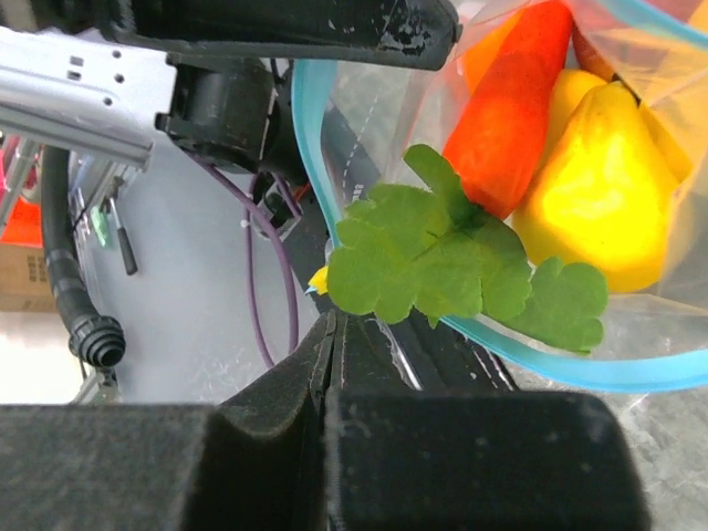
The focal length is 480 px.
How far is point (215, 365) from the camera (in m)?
0.530
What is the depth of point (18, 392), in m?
2.350
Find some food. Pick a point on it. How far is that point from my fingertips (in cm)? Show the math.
Where the fingertips would meet: at (340, 323), depth ≈ 14.9 cm
Food: at (593, 212), depth ≈ 19.9 cm
Forward = object depth − fingertip depth = 19.9 − 14.9 = 5.0 cm
Right of the fingertips ≈ 10.3 cm
Down from the fingertips ≈ -4.0 cm
Total distance = √(forward² + right² + down²) = √(5.0² + 10.3² + (-4.0)²) = 12.1 cm
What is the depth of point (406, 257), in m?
0.169
